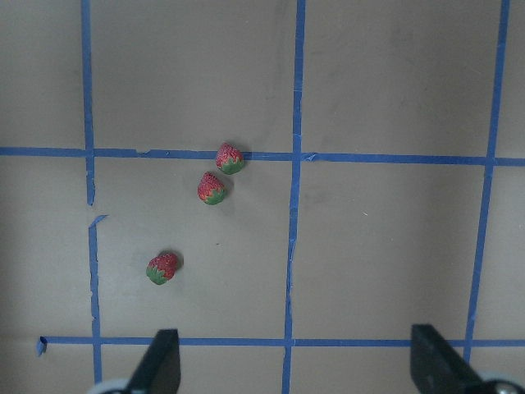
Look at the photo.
[request] Not the length, the width: how wide is the strawberry at (230, 160)?
[A] 2.0 centimeters
[B] 5.0 centimeters
[C] 3.2 centimeters
[reply] [C] 3.2 centimeters
